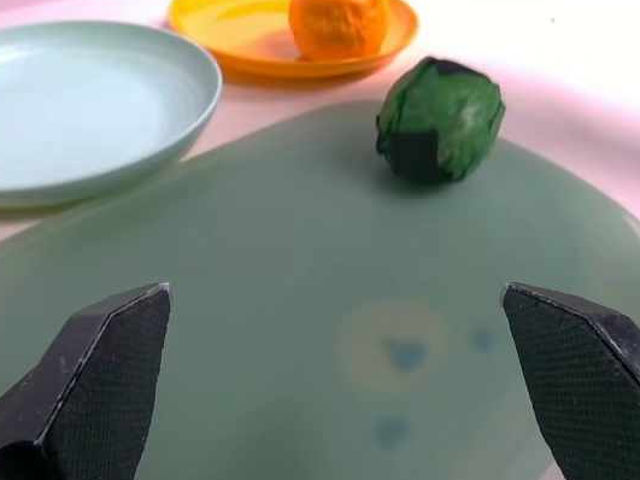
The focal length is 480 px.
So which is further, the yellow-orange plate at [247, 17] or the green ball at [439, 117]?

The yellow-orange plate

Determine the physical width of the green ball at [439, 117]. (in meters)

~0.056 m

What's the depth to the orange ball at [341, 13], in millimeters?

~312 mm

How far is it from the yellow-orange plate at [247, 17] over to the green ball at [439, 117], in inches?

~10.1 in

